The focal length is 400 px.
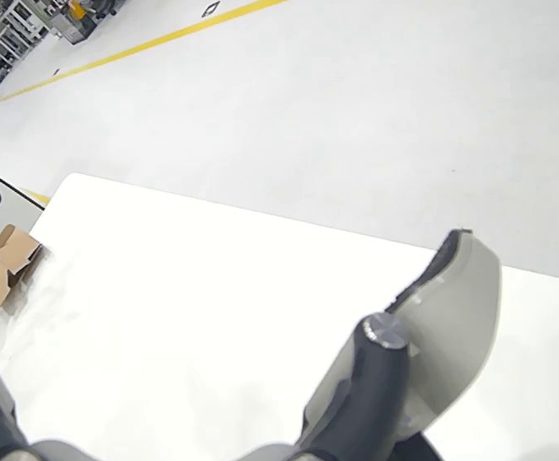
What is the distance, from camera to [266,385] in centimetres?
34.7

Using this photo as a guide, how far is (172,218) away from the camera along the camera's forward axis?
52.3 centimetres

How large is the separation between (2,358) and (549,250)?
1049 mm

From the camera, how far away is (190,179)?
1631 mm

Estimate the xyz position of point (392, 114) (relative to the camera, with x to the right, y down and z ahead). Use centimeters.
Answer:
(33.9, -36.2, 128.0)

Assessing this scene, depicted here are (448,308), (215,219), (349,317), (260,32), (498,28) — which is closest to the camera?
(448,308)

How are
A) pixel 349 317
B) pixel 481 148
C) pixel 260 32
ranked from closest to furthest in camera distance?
pixel 349 317
pixel 481 148
pixel 260 32

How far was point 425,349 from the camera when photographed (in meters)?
0.084

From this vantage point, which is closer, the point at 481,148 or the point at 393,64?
the point at 481,148

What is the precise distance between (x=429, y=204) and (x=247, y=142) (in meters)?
0.756

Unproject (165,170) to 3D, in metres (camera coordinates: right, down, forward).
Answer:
(-0.527, -0.288, 1.767)

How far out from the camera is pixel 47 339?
21.15 inches

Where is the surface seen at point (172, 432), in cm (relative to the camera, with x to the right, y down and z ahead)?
(-10.0, 19.2, 36.8)

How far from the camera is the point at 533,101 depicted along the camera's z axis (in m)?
1.070

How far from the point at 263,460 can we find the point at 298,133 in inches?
56.70

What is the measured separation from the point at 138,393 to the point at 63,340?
0.188 m

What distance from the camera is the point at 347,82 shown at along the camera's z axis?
1.453 metres

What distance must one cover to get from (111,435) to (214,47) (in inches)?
85.22

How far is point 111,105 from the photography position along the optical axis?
2489 millimetres

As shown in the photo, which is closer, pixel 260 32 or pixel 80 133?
pixel 260 32

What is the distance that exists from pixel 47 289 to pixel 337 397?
66.4cm

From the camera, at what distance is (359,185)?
1208mm
